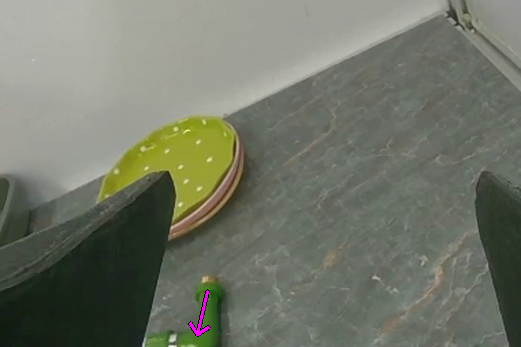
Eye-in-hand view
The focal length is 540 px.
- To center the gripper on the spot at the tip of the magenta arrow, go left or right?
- left
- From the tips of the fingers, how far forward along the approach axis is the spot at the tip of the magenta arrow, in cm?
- ~8.3 centimeters
